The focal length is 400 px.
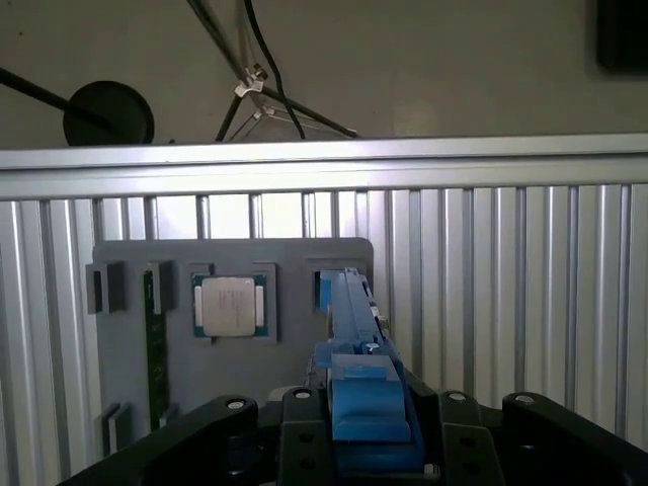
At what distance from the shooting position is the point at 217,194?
308 mm

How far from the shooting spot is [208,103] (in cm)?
112.0

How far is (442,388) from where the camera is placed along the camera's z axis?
31.1 centimetres

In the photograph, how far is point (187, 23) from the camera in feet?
3.686

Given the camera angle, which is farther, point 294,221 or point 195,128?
point 195,128

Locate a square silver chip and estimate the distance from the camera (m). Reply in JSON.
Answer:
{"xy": [230, 306], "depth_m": 0.287}

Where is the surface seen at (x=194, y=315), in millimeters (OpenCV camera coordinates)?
(-93, 48, 289)

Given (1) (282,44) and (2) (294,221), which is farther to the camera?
(1) (282,44)

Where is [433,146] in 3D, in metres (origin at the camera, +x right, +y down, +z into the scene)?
(0.086, -0.080, 0.313)

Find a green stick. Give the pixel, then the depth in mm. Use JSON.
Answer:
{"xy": [153, 345], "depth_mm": 282}

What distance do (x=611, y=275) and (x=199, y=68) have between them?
112.4 centimetres

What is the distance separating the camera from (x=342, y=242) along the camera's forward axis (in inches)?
11.97

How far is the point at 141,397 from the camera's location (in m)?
0.297

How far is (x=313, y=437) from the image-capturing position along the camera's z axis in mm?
88

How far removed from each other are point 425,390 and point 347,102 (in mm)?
1093

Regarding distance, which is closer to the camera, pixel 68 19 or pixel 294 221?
pixel 294 221

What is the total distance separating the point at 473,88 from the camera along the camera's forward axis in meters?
1.120

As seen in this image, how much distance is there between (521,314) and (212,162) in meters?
0.269

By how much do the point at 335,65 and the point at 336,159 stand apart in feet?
3.015
